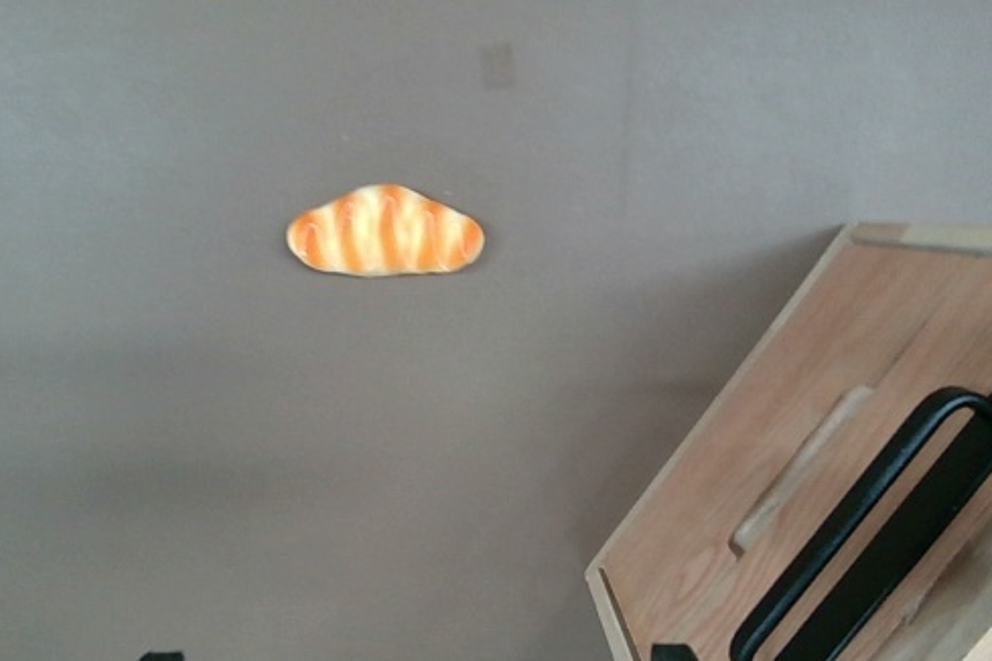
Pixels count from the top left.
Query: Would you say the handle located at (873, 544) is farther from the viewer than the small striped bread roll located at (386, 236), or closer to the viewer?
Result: closer
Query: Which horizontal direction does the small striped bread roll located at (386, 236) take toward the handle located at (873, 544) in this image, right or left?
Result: right
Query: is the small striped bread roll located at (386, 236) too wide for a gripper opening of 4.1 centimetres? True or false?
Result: true
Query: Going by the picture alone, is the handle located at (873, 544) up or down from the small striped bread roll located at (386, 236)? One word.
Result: down
